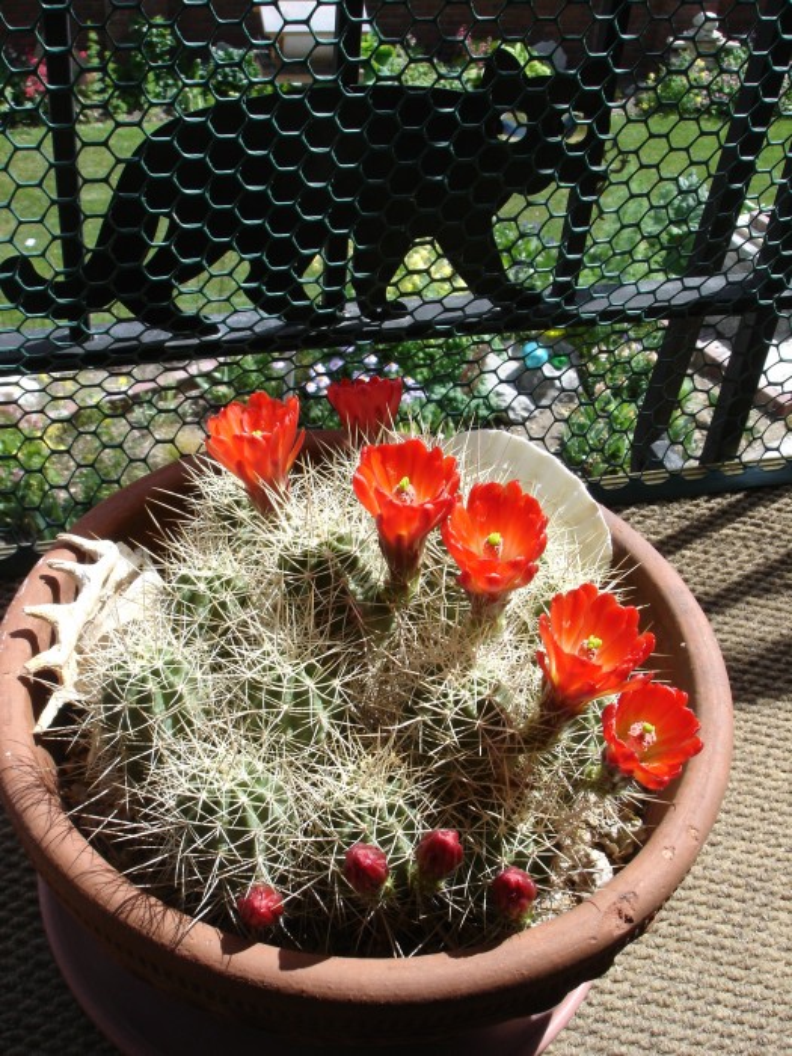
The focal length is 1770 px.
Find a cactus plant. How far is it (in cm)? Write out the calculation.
Location: (343, 729)
Endpoints: (112, 629), (623, 856)
Apparent size = √((623 - 112)² + (856 - 629)²) = 559 px
Physical size ≈ 27.9 cm
Distance = focal length · physical size / apparent size = 1770 · 27.9 / 559 = 88.3 cm
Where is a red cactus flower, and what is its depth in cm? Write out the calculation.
Location: (405, 498)
Endpoints: (403, 583), (406, 441)
Apparent size = √((406 - 403)² + (583 - 441)²) = 142 px
Physical size ≈ 7.1 cm
Distance = focal length · physical size / apparent size = 1770 · 7.1 / 142 = 88.5 cm
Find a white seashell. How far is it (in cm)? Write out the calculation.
Location: (89, 611)
Endpoints: (35, 730), (124, 545)
Apparent size = √((124 - 35)² + (730 - 545)²) = 205 px
Physical size ≈ 11.3 cm
Distance = focal length · physical size / apparent size = 1770 · 11.3 / 205 = 97.6 cm
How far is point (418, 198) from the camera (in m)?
1.195
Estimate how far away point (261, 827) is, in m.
0.845
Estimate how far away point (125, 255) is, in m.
1.156
